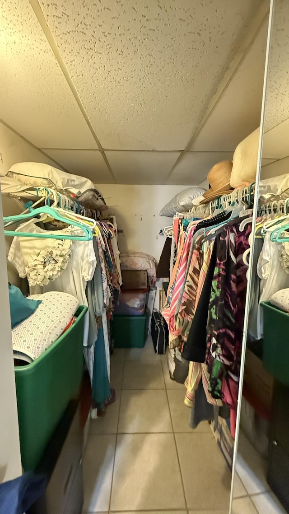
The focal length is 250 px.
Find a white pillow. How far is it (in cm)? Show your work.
Position in the image: (49, 177)
Opposite edges: (10, 168), (93, 187)
Span in pixels = sqrt((93 - 10)**2 + (187 - 168)**2) = 85 px
True span ~ 47.6 cm
Distance from the camera = focal length * true span / span in pixels = 250 * 47.6 / 85 = 140.0 cm
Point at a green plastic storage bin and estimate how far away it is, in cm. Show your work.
Position in the image: (48, 390)
Opposite edges: (22, 465), (81, 305)
Span in pixels = sqrt((81 - 22)**2 + (465 - 305)**2) = 171 px
True span ~ 57.5 cm
Distance from the camera = focal length * true span / span in pixels = 250 * 57.5 / 171 = 84.1 cm
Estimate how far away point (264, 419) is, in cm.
103.9
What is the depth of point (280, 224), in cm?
94.9
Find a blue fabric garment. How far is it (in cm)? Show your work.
Position in the image: (100, 371)
Opposite edges: (100, 404), (101, 321)
Span in pixels = sqrt((101 - 100)**2 + (404 - 321)**2) = 83 px
True span ~ 51.2 cm
Distance from the camera = focal length * true span / span in pixels = 250 * 51.2 / 83 = 154.2 cm
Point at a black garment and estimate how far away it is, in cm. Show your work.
Position in the image: (201, 316)
Opposite edges: (193, 361), (217, 235)
Span in pixels = sqrt((217 - 193)**2 + (361 - 235)**2) = 128 px
True span ~ 57.3 cm
Distance from the camera = focal length * true span / span in pixels = 250 * 57.3 / 128 = 111.9 cm
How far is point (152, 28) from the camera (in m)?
0.818
